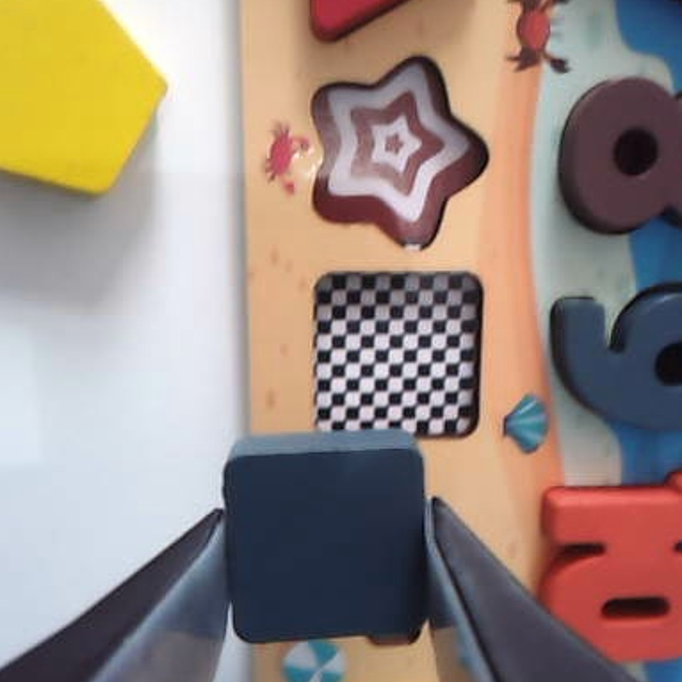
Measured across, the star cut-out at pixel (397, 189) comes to 3 centimeters.
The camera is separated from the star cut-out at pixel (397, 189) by 17 centimeters.
